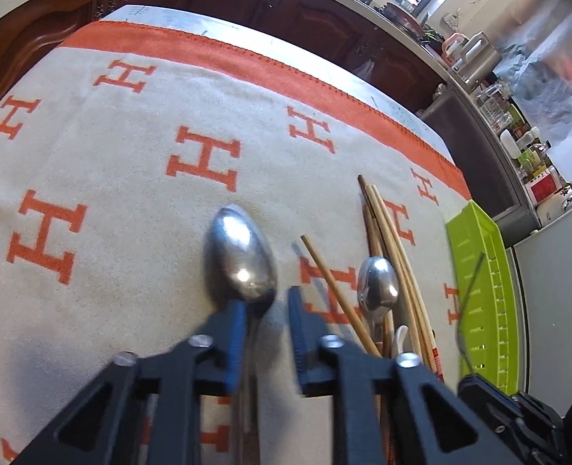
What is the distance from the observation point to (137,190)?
0.401ft

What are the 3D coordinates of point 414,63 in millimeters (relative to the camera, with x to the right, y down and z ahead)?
(510, -638, 718)

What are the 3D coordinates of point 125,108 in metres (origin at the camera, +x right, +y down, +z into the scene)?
(-0.113, -0.088, 0.137)

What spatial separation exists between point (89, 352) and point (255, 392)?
0.083 meters

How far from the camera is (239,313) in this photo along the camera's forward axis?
0.328 feet

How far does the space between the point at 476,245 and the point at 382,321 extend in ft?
0.537

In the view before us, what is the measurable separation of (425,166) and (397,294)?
0.795 ft

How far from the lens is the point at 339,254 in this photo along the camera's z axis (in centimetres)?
17.0

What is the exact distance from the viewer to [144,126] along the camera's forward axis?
14.0 cm

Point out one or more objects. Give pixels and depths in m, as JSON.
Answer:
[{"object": "small steel spoon", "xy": [377, 284], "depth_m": 0.161}, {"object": "large steel spoon", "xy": [241, 254], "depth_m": 0.122}]

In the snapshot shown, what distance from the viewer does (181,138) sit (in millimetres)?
149

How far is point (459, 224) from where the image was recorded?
9.98 inches

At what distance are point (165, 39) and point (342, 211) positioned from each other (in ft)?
0.828

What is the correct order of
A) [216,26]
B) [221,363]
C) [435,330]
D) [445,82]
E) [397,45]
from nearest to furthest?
1. [221,363]
2. [435,330]
3. [216,26]
4. [397,45]
5. [445,82]

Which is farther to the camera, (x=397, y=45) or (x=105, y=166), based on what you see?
(x=397, y=45)

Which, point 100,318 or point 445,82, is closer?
point 100,318

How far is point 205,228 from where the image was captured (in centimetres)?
13.4

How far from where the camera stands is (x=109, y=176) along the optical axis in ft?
0.383
